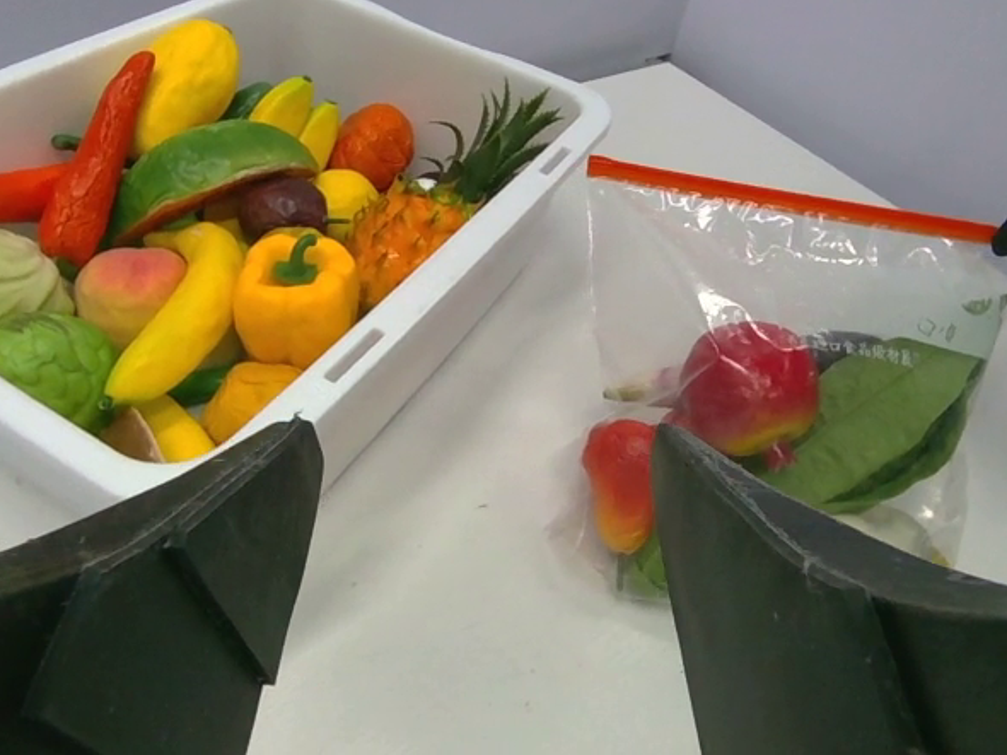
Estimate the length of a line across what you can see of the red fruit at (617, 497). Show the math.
True size ~ 7.5 cm
Opposite edges: (616, 552), (619, 419)
Apparent size = sqrt((619 - 616)**2 + (552 - 419)**2) = 133 px
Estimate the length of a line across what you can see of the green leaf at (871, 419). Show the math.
True size ~ 6.1 cm
Opposite edges: (819, 380), (912, 450)
Apparent size = sqrt((912 - 819)**2 + (450 - 380)**2) = 116 px
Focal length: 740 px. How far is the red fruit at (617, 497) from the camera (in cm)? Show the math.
Distance from the camera = focal length * true size / apparent size = 740 * 7.5 / 133 = 41.7 cm
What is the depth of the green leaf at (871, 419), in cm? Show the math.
Distance from the camera = focal length * true size / apparent size = 740 * 6.1 / 116 = 38.9 cm
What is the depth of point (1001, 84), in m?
0.70
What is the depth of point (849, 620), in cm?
6.3
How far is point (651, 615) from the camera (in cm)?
42.7
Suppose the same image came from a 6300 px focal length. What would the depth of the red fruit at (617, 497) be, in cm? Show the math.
Distance from the camera = focal length * true size / apparent size = 6300 * 7.5 / 133 = 355.3 cm
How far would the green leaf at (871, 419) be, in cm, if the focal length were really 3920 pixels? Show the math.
Distance from the camera = focal length * true size / apparent size = 3920 * 6.1 / 116 = 206.1 cm
